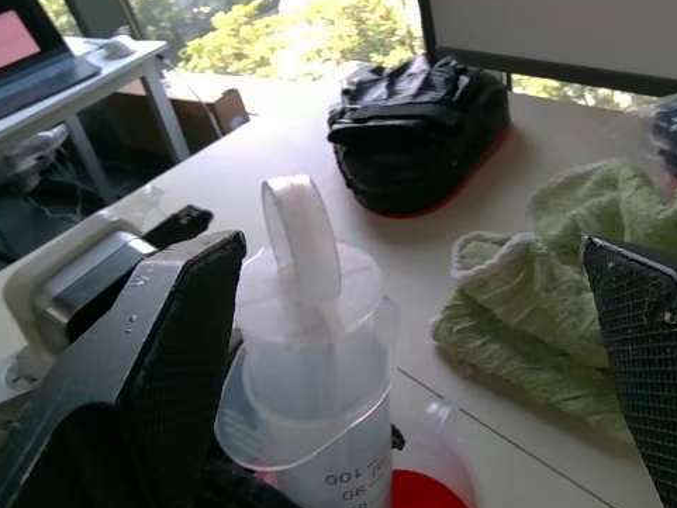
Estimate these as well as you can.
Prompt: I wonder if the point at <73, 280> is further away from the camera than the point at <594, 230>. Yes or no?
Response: No

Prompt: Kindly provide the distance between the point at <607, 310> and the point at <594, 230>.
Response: 0.330 meters

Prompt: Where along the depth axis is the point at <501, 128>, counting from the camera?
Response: 0.578 meters

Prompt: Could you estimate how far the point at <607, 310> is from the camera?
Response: 0.095 meters

